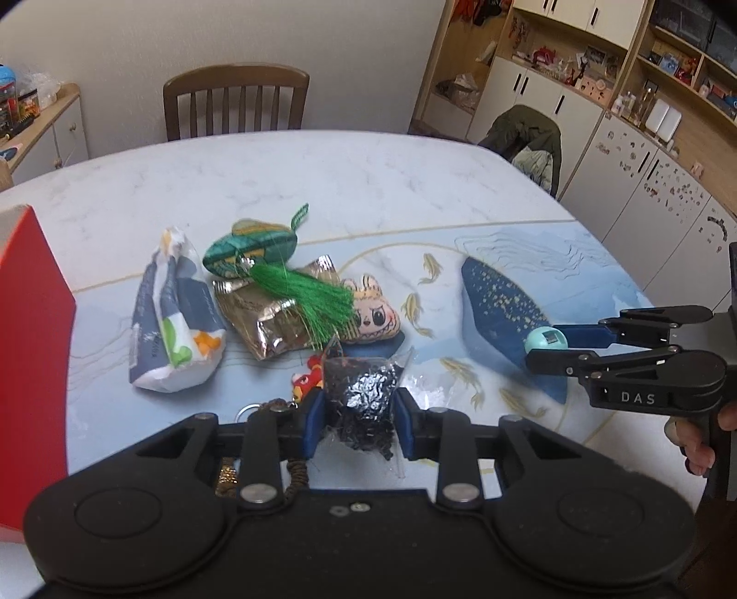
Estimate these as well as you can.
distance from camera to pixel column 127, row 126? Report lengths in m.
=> 0.802
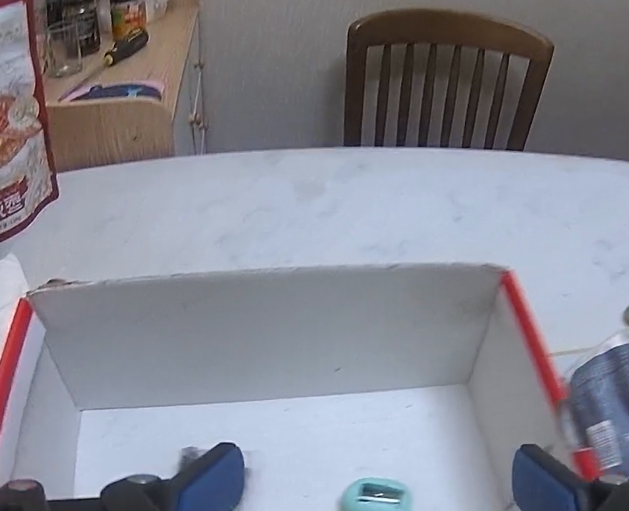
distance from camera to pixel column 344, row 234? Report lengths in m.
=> 0.496
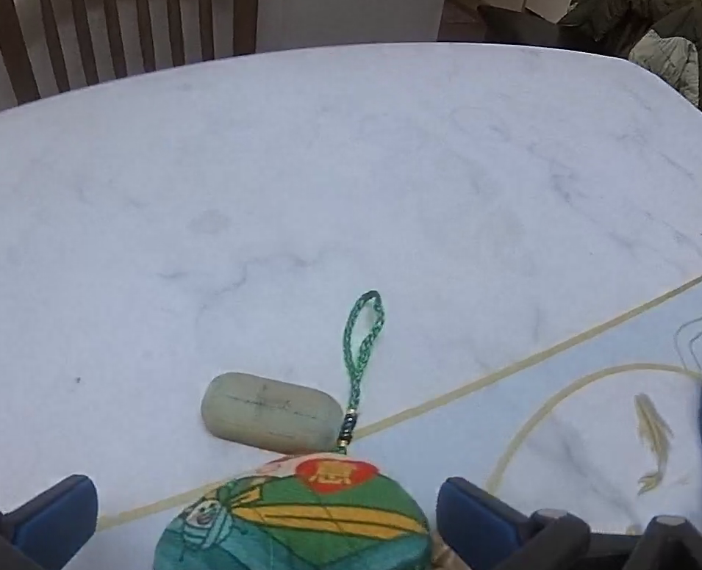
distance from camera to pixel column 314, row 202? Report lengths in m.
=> 0.290
